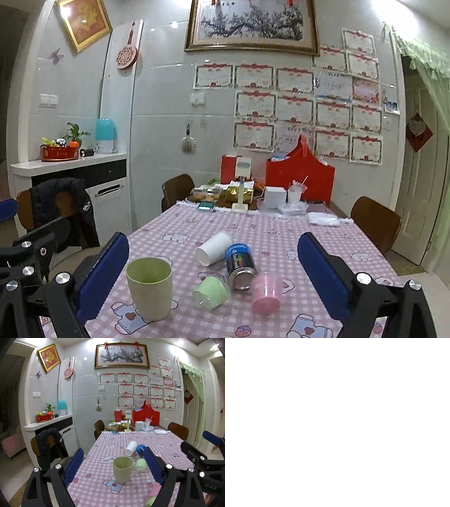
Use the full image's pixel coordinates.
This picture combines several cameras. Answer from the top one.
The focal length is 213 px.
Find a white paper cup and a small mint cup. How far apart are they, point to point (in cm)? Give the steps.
White paper cup: at (213, 248), depth ~ 51.0 cm
Small mint cup: at (212, 292), depth ~ 34.5 cm
Difference in the image plane ~ 3.2 cm
Depth difference = 51.0 - 34.5 = 16.5 cm
Total distance = sqrt(difference in the image plane**2 + depth difference**2) = sqrt(3.2**2 + 16.5**2) = 16.8 cm
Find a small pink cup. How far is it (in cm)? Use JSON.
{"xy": [266, 292], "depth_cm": 33.9}
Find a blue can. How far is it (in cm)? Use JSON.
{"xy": [239, 266], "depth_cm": 41.2}
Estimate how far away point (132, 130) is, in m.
1.605
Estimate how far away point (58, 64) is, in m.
1.078
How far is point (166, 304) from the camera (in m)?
0.305
